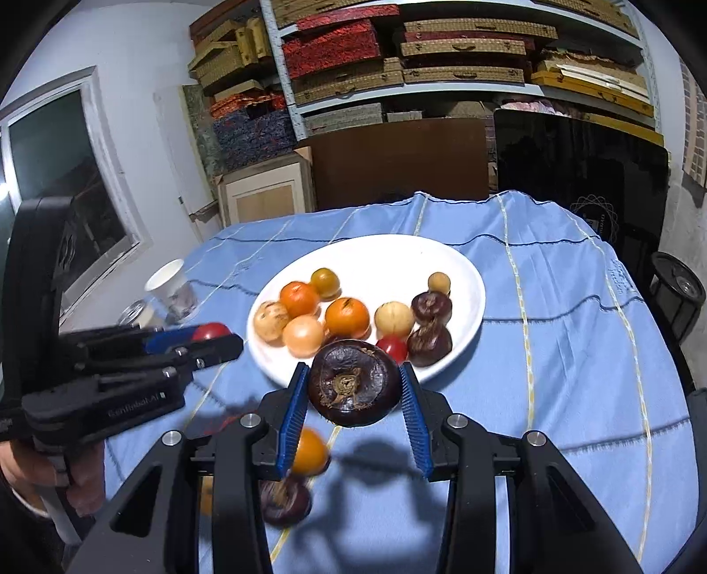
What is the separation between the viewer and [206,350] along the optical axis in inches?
5.49

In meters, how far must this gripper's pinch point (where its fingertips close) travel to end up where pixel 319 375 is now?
0.026

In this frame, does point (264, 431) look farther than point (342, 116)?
No

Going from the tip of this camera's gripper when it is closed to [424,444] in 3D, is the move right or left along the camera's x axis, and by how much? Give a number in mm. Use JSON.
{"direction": "right", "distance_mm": 18}

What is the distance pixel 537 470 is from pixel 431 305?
0.217 metres

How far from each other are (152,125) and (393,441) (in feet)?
5.592

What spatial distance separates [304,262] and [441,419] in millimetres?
324

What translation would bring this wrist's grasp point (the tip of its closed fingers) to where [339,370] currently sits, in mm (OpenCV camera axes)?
(-8, -8, -19)

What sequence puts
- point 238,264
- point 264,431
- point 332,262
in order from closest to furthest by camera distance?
point 264,431 < point 332,262 < point 238,264

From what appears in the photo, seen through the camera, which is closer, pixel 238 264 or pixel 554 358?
pixel 554 358

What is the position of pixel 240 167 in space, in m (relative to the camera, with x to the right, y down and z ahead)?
(-0.713, -0.829, 1.429)

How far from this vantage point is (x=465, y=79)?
2.582 ft

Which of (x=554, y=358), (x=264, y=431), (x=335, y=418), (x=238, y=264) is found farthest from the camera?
(x=238, y=264)

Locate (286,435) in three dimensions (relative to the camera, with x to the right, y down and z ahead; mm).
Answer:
(-21, 40, 73)

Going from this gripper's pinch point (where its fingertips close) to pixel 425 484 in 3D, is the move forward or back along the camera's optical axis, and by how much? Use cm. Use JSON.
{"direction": "forward", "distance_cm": 2.9}

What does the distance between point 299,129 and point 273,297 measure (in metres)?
1.216

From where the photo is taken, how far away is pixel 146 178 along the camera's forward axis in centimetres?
100.1

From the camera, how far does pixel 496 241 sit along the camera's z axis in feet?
1.187

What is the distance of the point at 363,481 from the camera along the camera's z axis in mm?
170

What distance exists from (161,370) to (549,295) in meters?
0.363

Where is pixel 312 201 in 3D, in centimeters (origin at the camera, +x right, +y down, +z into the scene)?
(-21.3, -49.8, 128.1)

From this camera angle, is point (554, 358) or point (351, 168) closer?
point (554, 358)

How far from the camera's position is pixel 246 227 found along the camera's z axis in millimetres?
659

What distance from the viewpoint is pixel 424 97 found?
37.83 inches

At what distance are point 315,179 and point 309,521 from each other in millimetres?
1356

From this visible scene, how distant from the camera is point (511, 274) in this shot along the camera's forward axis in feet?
1.020

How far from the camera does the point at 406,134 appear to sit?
102.0 centimetres
